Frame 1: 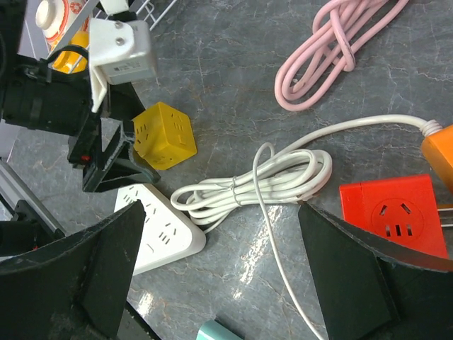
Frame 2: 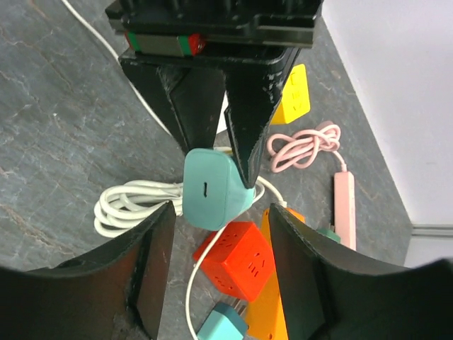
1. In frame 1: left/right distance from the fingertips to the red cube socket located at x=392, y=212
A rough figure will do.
Close to 12cm to the right.
